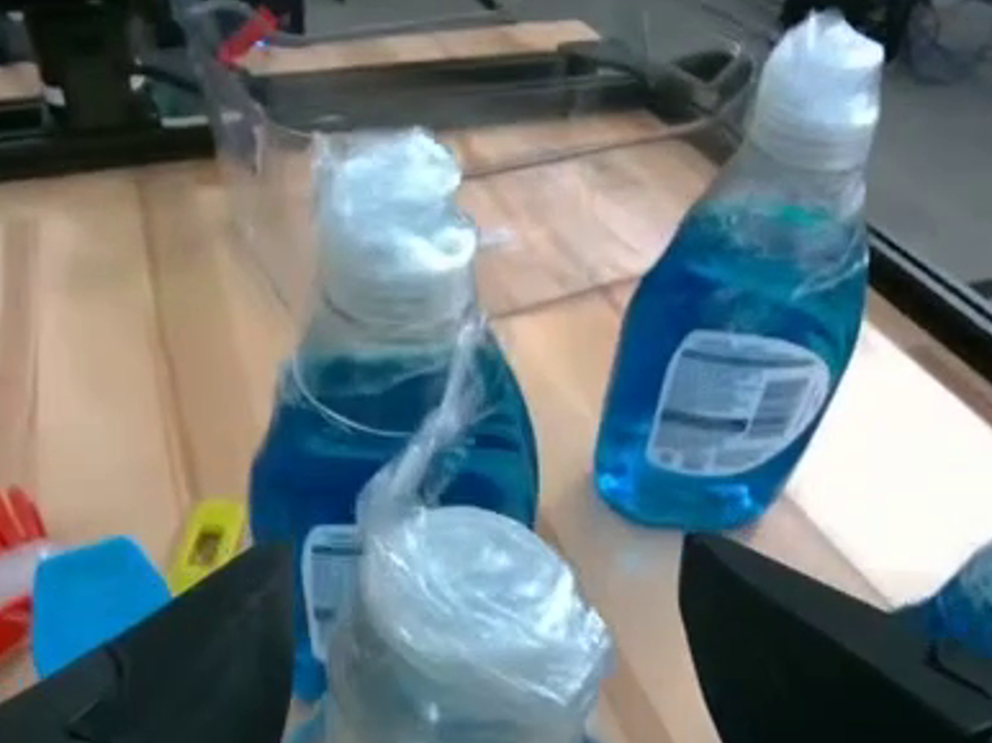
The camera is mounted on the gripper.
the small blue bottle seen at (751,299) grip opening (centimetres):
6.4
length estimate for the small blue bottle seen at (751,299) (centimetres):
16.1
